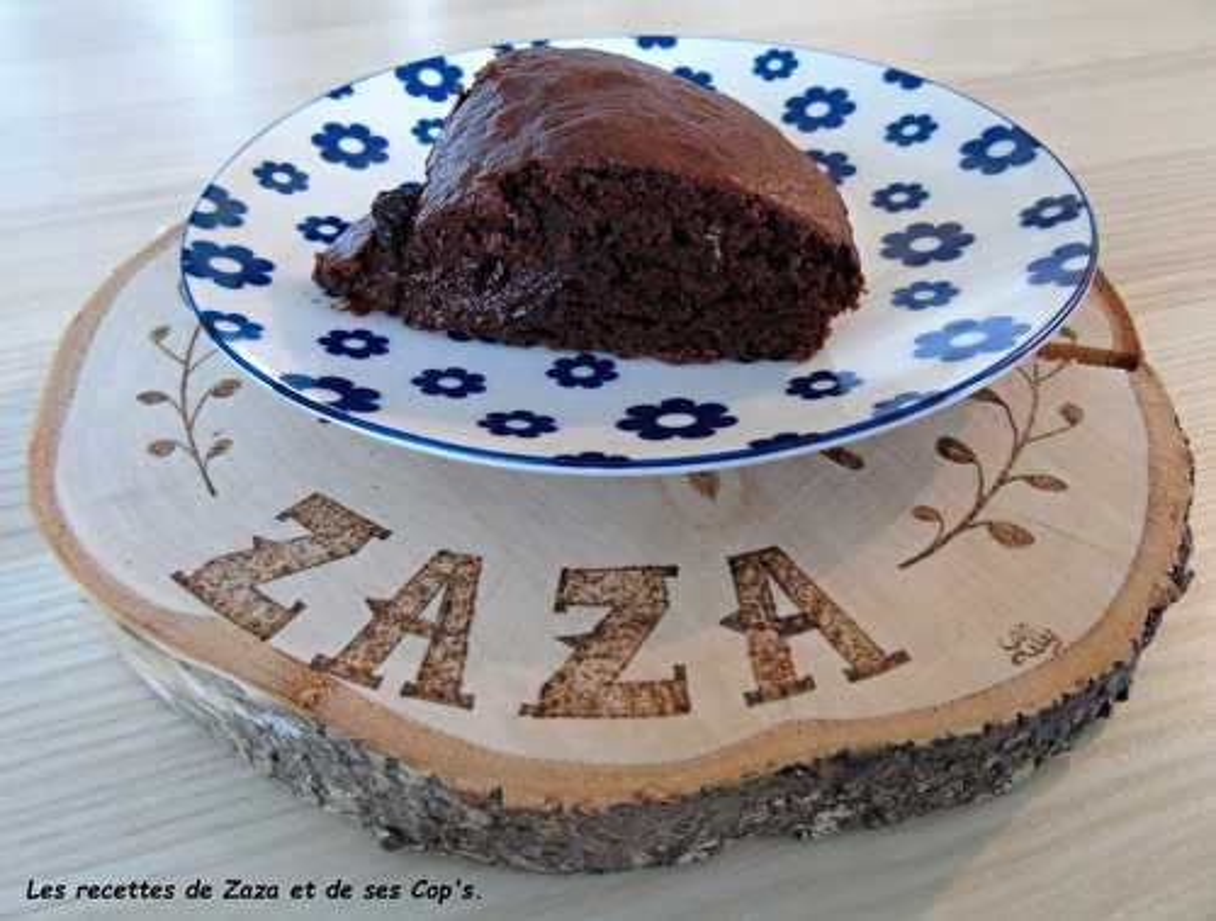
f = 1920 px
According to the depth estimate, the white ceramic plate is 39.3cm from the camera.
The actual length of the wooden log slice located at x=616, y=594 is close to 20.7cm.
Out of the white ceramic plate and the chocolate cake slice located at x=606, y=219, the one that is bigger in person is the white ceramic plate.
